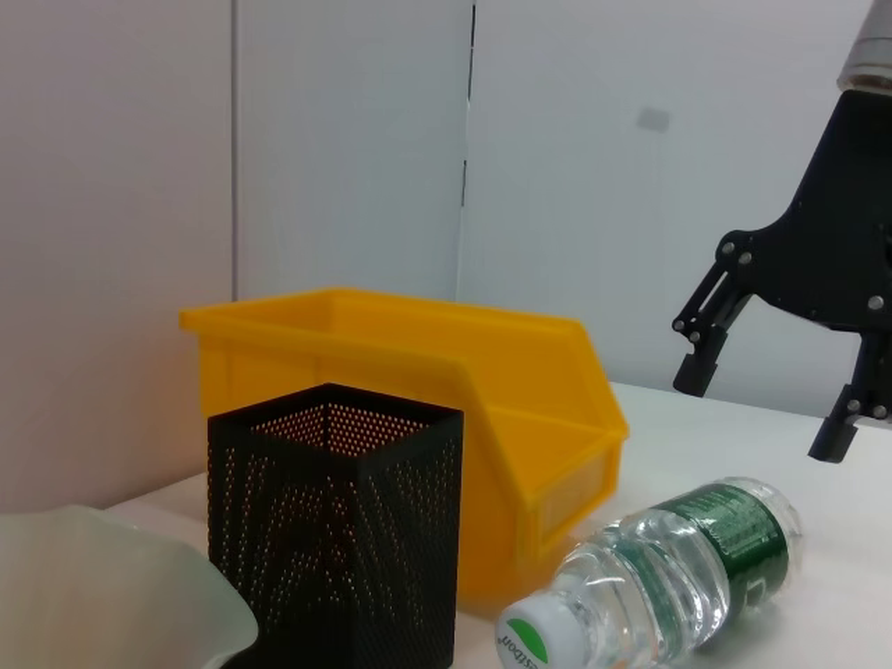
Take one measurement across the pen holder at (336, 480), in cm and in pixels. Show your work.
True size: about 9.5 cm
Edge pixels: (209, 526), (457, 526)
Apparent size = 457 - 209 = 248 px
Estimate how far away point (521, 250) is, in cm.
90.1
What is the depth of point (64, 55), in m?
0.43
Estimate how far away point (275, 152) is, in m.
0.60
